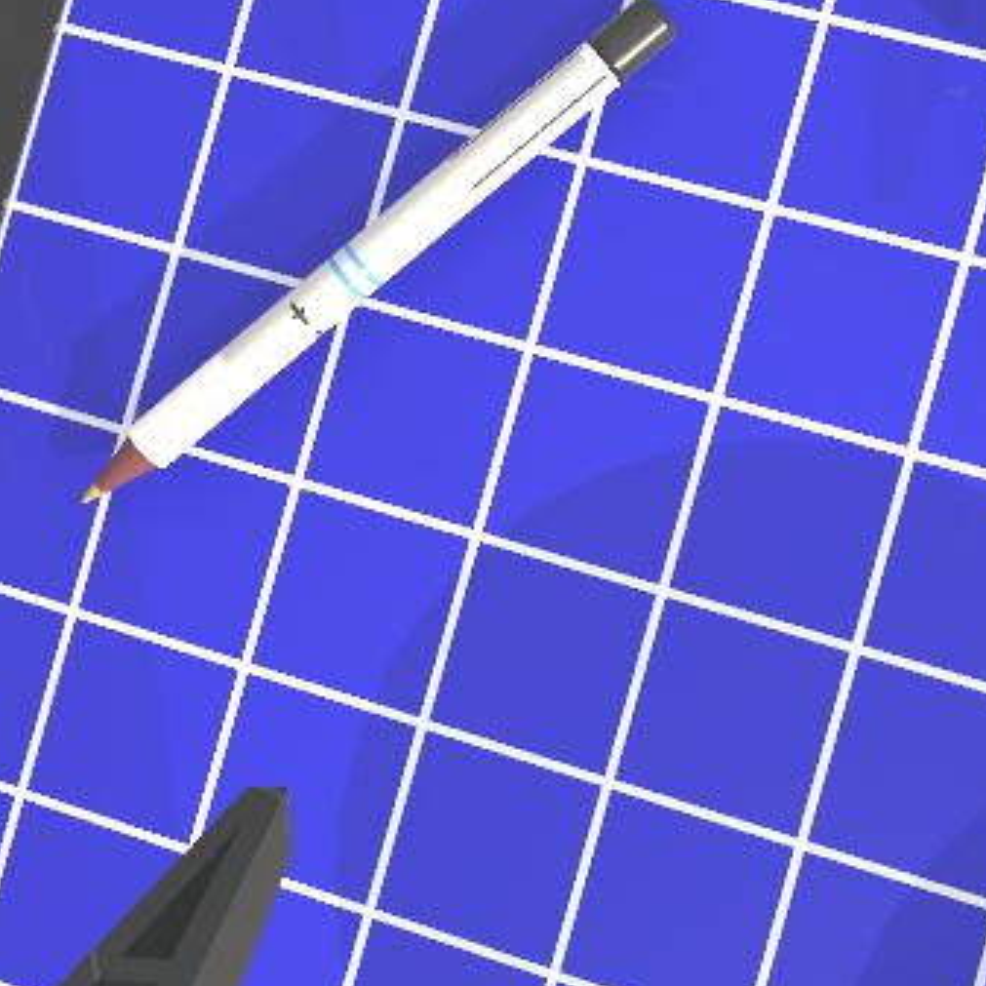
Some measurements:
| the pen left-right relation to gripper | left |
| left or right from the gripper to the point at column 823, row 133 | right |
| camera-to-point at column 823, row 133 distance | 200 millimetres |
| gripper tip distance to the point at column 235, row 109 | 130 millimetres |
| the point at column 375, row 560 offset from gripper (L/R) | left by 39 millimetres |
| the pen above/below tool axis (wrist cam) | up by 34 millimetres |
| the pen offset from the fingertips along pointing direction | 87 millimetres |
